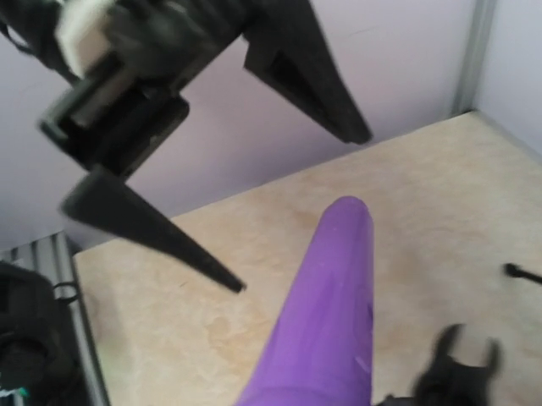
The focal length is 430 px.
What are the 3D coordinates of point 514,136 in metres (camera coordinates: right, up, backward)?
(0.435, 0.117, -0.693)

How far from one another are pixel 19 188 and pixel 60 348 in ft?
0.893

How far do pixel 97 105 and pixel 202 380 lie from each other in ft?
1.100

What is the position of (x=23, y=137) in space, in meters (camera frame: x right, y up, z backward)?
(-0.290, 0.079, -0.472)

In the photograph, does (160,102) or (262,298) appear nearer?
(160,102)

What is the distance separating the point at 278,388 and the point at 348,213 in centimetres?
12.9

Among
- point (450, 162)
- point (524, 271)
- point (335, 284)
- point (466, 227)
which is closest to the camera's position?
point (335, 284)

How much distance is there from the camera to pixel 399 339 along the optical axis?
433 millimetres

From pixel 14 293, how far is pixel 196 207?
352mm

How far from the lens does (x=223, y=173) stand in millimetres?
633

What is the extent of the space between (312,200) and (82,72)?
1.515ft

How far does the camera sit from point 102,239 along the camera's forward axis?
0.610 metres

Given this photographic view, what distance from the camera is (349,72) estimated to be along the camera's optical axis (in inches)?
24.63

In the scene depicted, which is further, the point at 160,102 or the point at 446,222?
the point at 446,222

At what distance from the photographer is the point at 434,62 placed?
2.280 ft

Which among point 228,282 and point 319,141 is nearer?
point 228,282

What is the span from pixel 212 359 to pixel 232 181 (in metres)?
0.296

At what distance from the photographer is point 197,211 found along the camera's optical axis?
0.586 meters

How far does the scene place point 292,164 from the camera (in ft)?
2.255

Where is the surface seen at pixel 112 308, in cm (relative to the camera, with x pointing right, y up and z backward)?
(-17.9, -12.2, -47.7)

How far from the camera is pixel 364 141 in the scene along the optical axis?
20.1cm

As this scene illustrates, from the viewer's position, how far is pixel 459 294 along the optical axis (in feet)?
1.536

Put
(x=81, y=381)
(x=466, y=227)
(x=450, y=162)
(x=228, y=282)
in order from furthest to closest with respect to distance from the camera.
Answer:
(x=450, y=162)
(x=466, y=227)
(x=81, y=381)
(x=228, y=282)
